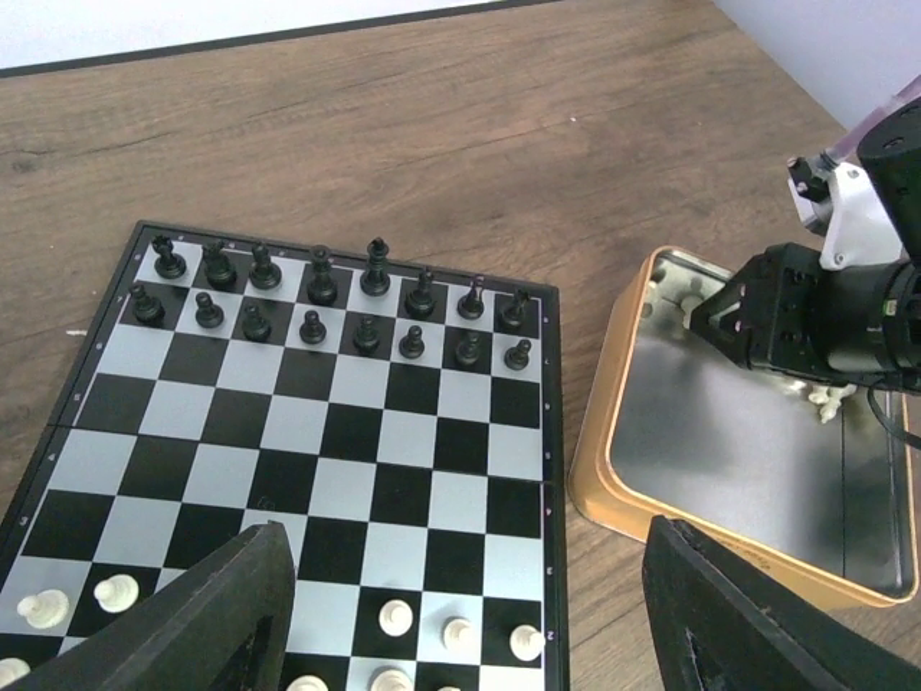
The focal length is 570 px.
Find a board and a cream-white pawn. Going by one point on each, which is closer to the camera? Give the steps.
Board: at (407, 474), depth ≈ 31.3 cm
Cream-white pawn: at (46, 608), depth ≈ 24.4 cm
Depths: 24.4 < 31.3
Answer: cream-white pawn
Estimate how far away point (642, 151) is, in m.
0.513
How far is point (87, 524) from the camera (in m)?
0.271
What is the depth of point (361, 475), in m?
0.307
